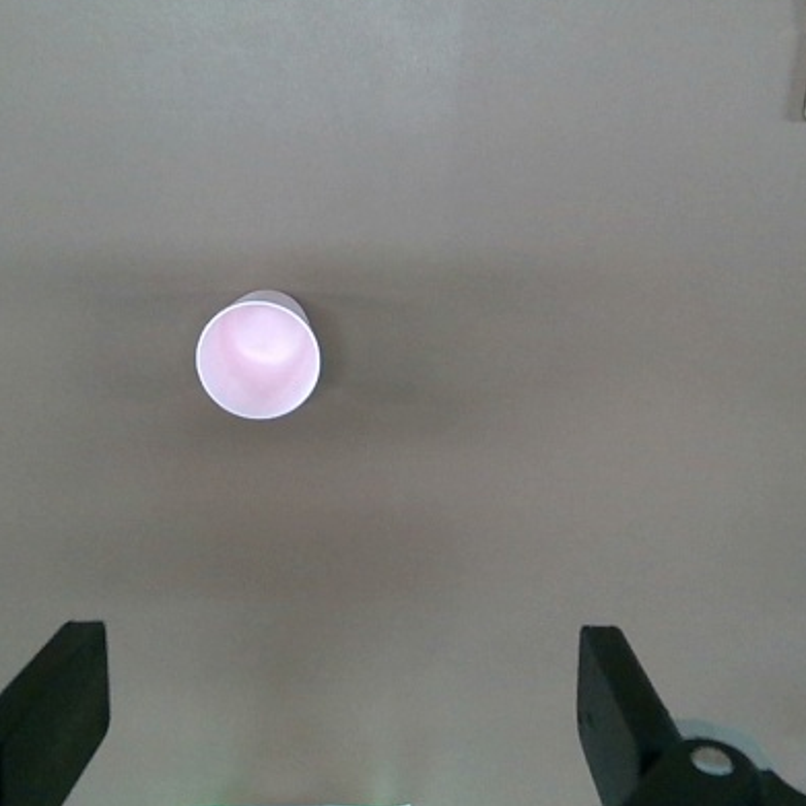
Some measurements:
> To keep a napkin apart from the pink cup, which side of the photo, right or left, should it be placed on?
Right.
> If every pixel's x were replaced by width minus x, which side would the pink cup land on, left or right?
Right.
